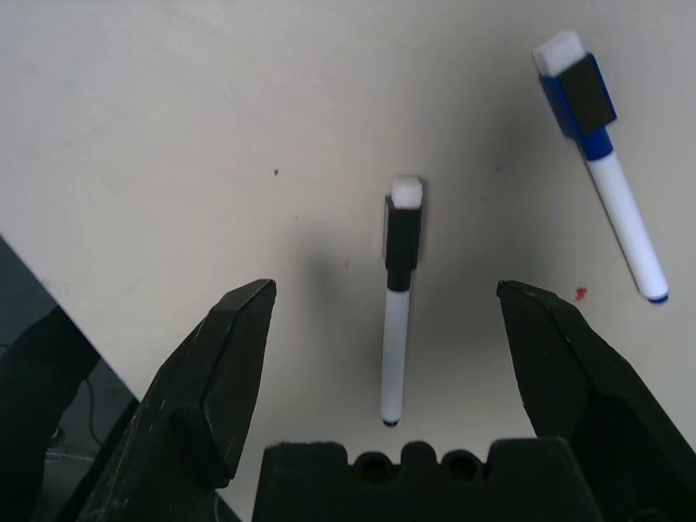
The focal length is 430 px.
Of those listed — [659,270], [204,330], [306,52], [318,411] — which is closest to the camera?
[204,330]

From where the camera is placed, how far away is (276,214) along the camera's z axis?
0.502ft

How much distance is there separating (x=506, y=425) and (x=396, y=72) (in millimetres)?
169

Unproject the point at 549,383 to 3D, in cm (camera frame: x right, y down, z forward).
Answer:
(4.5, 2.8, 9.4)

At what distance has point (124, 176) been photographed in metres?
0.144

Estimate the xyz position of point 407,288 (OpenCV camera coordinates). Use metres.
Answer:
(0.024, 0.011, 0.163)

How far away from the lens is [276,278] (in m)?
0.165

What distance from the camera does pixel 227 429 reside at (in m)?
0.085

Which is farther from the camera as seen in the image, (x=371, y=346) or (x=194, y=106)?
(x=371, y=346)

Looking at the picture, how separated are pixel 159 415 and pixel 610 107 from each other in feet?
0.479

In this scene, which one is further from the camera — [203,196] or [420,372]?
[420,372]

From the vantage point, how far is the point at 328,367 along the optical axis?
0.186m

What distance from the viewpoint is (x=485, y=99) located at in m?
0.138

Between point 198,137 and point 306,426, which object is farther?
point 306,426

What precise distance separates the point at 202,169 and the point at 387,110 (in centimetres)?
6.4

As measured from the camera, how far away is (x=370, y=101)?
0.449 ft

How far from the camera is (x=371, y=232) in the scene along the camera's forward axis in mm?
158

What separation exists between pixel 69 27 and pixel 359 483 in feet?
0.467

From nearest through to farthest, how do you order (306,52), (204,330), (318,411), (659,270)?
(204,330), (306,52), (659,270), (318,411)

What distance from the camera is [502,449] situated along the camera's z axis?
6.1cm

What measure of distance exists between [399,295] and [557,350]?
7.9 cm

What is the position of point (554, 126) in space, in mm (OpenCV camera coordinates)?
(70, -44, 143)

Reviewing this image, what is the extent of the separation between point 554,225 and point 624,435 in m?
0.101
